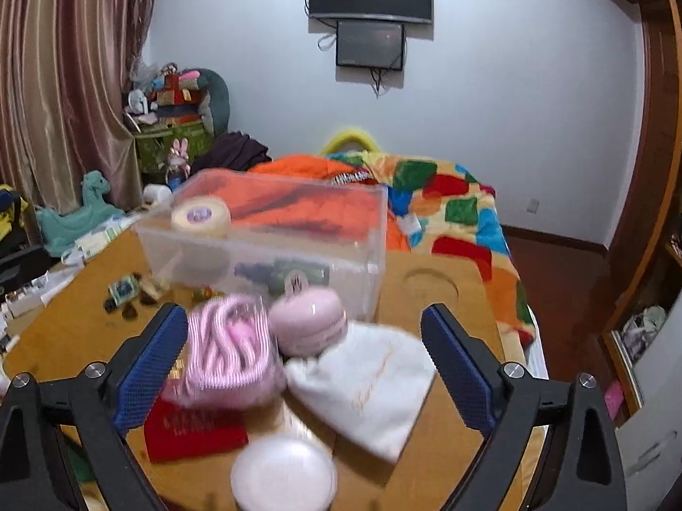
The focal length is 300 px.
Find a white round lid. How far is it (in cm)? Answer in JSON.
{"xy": [283, 482], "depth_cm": 12.6}
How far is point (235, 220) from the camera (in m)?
0.437
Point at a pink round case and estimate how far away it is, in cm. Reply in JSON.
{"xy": [308, 316], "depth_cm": 21.0}
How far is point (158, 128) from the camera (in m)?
1.695
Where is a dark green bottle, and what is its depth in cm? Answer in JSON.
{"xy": [303, 275], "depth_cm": 25.2}
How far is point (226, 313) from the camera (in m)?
0.248
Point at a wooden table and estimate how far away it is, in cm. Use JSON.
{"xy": [434, 292], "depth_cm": 31.5}
